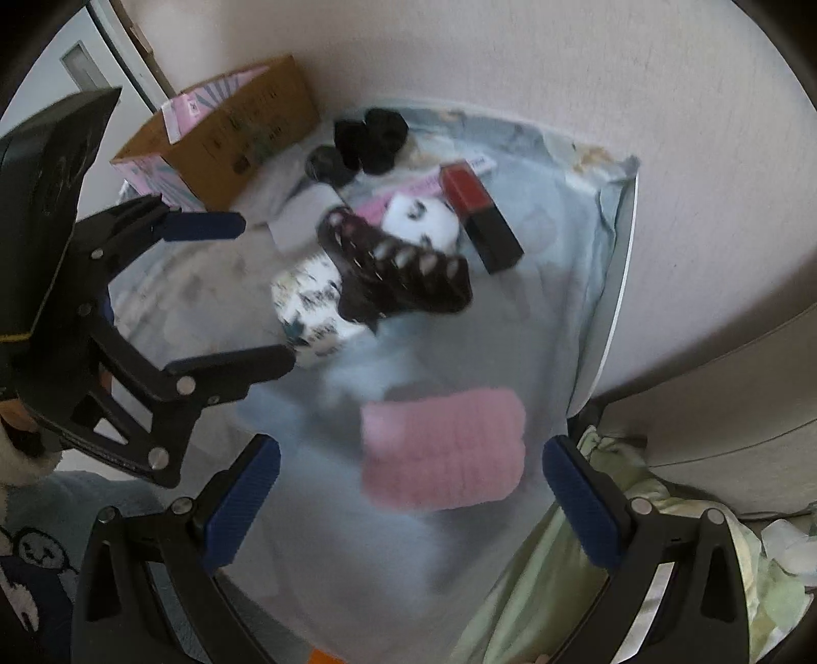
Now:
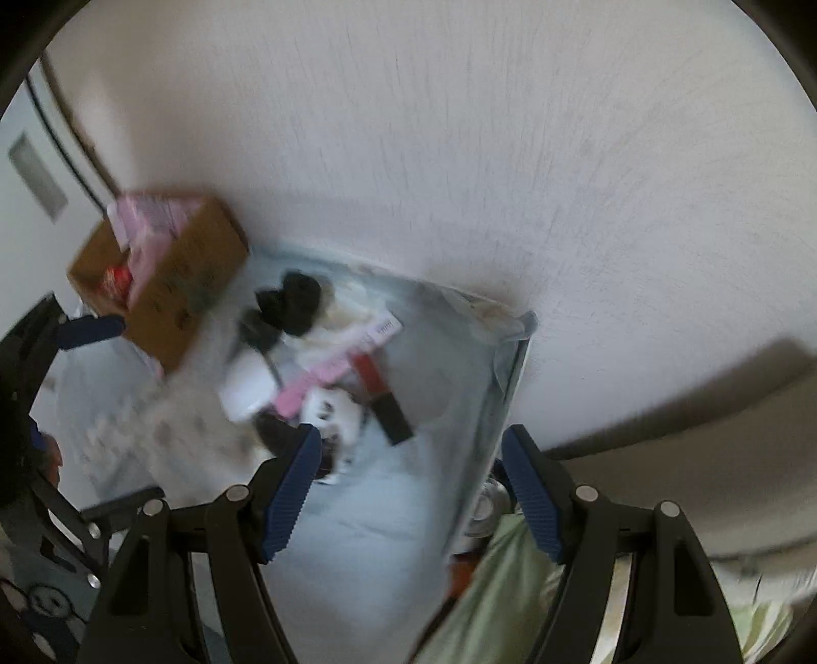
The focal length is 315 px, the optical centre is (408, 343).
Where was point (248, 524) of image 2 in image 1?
on the gripper
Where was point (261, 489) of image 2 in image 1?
on the gripper
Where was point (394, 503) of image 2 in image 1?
hidden
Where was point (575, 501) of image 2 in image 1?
on the gripper
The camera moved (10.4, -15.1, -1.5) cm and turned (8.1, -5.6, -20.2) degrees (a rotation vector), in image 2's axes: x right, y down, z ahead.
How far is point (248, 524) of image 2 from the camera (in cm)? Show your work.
In image 1: it moves with the camera, so can't triangulate
Depth ≈ 6.2 cm
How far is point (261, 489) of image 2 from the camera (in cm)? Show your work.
In image 1: it moves with the camera, so can't triangulate
Depth ≈ 7.1 cm
